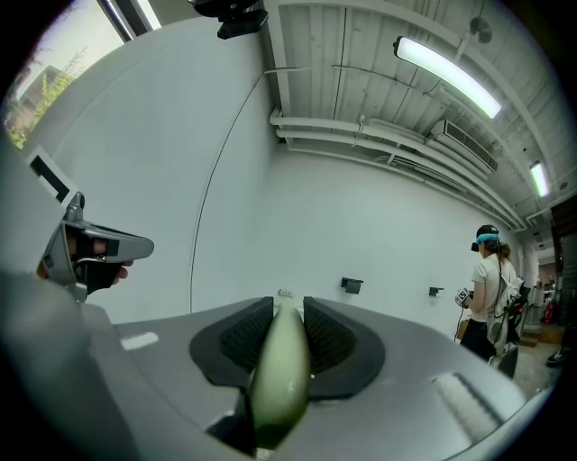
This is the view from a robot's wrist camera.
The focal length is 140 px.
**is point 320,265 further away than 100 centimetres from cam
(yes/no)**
yes

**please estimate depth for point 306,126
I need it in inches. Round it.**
about 54 inches

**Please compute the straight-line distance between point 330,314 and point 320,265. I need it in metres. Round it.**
about 1.21 metres

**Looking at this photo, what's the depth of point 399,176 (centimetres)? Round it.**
about 138 centimetres

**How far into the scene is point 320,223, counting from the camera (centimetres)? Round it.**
about 134 centimetres

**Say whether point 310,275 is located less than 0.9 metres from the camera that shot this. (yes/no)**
no

